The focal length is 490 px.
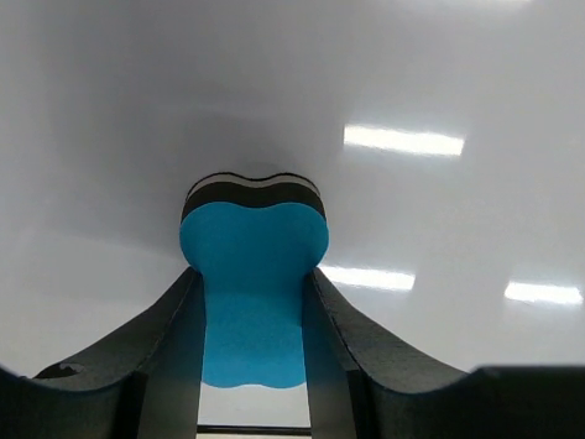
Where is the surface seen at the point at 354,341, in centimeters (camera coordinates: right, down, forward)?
(1.1, 2.2, 8.9)

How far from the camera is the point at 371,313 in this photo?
0.18m

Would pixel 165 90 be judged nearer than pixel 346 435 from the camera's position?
No

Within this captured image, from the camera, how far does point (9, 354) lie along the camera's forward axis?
0.637ft

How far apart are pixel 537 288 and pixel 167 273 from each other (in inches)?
5.24

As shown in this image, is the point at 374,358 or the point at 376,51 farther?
the point at 376,51

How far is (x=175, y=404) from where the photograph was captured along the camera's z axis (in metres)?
0.09

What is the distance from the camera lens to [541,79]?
5.34 inches

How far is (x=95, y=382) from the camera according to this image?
0.07 meters

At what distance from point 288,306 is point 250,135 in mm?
52

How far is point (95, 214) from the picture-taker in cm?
15.5

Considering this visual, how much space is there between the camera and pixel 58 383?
62 millimetres

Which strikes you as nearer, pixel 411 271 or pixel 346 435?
pixel 346 435

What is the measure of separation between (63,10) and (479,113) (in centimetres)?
11.6

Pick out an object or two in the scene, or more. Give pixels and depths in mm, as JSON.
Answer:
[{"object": "glossy board", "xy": [110, 64], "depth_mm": 128}, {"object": "eraser", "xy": [254, 242], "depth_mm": 135}]

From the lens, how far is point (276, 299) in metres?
0.14

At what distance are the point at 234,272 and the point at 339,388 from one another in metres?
0.07

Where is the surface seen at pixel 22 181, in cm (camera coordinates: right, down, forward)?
(-8.5, -1.2, 14.7)
